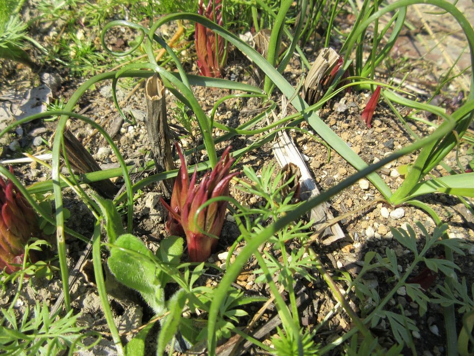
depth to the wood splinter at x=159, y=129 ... 249 mm
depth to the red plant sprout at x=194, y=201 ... 230 mm
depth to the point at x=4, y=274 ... 244 mm
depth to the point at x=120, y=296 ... 252 mm
